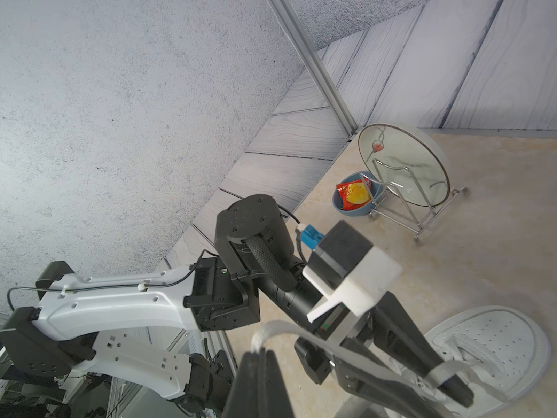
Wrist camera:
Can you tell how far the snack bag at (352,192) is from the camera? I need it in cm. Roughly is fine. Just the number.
58
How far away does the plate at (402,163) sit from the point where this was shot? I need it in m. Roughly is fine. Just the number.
0.43
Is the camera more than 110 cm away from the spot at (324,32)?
nope
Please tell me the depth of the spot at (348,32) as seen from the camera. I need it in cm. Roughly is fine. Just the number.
58
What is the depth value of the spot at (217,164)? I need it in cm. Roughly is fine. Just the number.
67
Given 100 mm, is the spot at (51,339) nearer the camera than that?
nope
